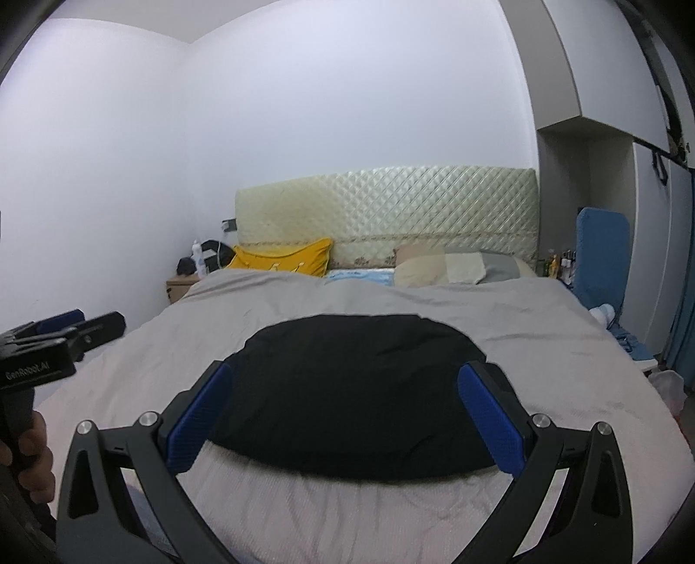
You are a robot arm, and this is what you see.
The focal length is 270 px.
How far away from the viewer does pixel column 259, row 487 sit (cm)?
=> Roughly 28.7 centimeters.
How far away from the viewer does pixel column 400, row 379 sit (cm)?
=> Roughly 33.2 centimeters.
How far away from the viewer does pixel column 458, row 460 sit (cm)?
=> Roughly 27.4 centimeters.
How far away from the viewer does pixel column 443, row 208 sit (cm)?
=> Roughly 120.0 centimeters.
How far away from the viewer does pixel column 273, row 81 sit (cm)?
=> Roughly 123.9 centimeters.
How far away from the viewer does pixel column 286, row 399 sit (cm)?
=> Roughly 32.1 centimeters.
